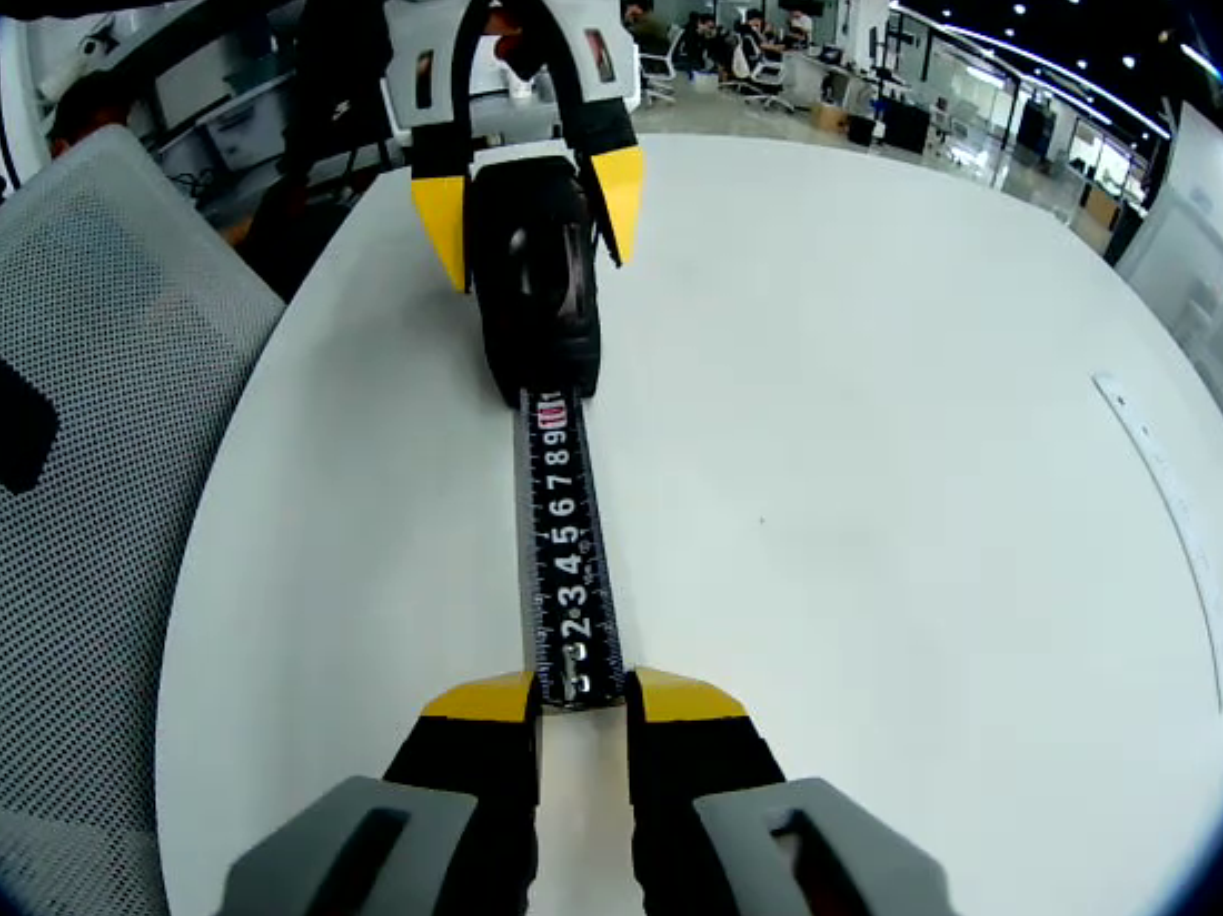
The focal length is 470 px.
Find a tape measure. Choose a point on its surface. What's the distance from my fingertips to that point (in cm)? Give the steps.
Where the fingertips would meet: pixel (583, 668), depth ≈ 12.5 cm
Tape measure: pixel (565, 561), depth ≈ 13.2 cm
Ahead = object depth − fingertip depth = 13.2 − 12.5 = 0.7 cm
Right of the fingertips ≈ -0.5 cm
Down from the fingertips ≈ -3.1 cm
Straight-line distance = √(ahead² + right² + down²) = √(0.7² + (-0.5)² + (-3.1)²) = 3.2 cm
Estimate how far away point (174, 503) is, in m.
0.181
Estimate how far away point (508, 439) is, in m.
0.183
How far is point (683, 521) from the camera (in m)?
0.155
